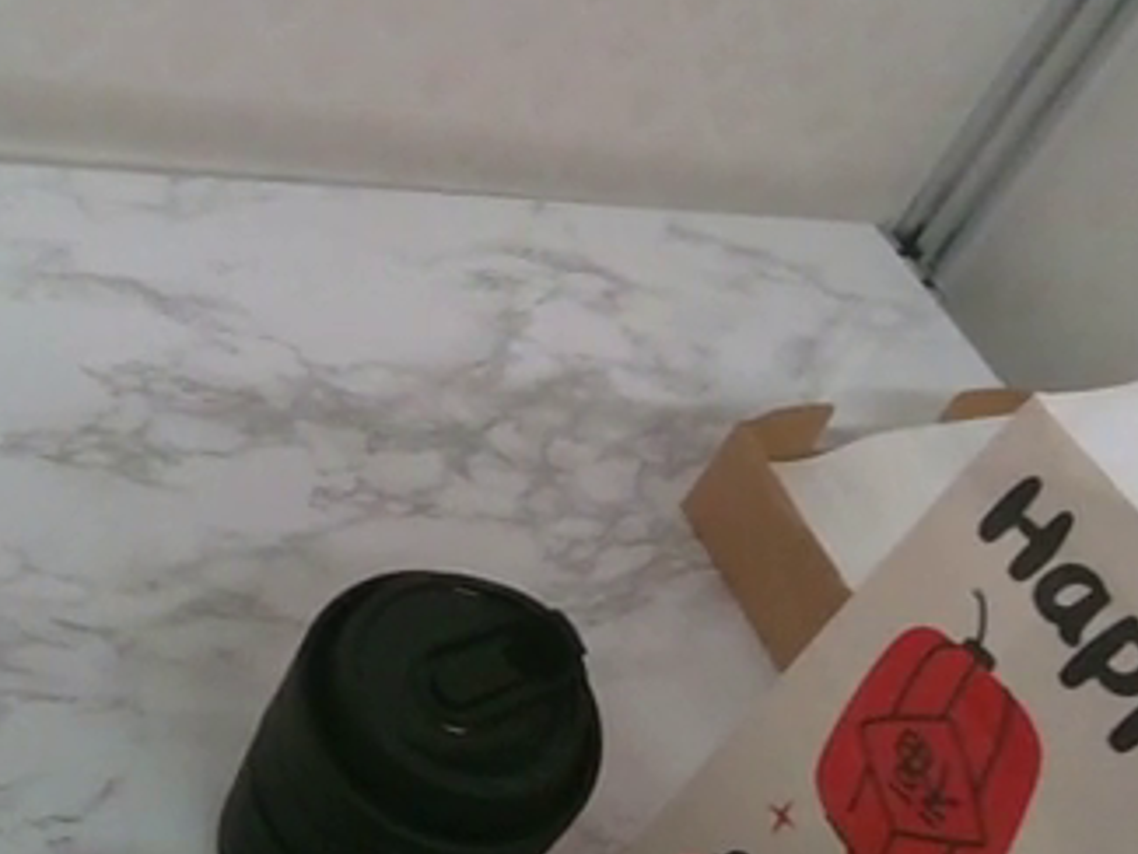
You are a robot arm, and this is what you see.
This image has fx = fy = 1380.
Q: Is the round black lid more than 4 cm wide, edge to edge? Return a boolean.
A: true
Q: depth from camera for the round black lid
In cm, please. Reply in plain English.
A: 36.2 cm.
